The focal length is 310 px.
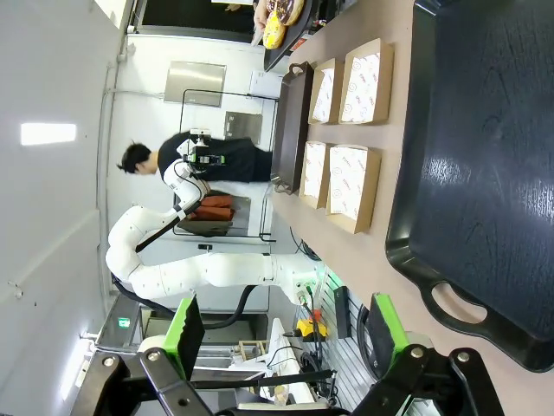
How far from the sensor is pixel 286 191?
0.95 m

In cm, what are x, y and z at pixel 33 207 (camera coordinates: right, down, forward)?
(-211.2, -5.5, 213.6)

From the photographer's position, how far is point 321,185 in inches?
26.40

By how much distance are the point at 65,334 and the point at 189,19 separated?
442.7cm

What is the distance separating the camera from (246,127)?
170.09 inches

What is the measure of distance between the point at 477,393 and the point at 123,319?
474.7 cm

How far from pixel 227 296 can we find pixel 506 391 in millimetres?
4702

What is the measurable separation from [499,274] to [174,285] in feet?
3.05

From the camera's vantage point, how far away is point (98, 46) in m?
2.91

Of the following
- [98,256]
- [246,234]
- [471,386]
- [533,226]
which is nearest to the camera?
[471,386]

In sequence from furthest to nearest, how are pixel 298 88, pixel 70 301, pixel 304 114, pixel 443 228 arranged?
pixel 70 301
pixel 298 88
pixel 304 114
pixel 443 228

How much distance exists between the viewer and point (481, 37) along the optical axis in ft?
0.86

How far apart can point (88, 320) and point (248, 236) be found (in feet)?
8.38

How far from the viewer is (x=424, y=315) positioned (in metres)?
0.36

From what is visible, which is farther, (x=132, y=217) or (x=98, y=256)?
(x=98, y=256)

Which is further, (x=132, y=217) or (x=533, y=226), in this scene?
(x=132, y=217)

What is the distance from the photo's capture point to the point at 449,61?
319 millimetres

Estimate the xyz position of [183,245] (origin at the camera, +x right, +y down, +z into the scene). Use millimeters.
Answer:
(-1375, 466, 4466)

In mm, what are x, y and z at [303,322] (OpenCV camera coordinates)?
(87, 365, 1011)

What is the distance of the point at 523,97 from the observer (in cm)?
22.0

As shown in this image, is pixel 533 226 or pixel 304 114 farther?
pixel 304 114

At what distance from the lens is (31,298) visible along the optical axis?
81.85 inches

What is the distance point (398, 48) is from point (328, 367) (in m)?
0.91
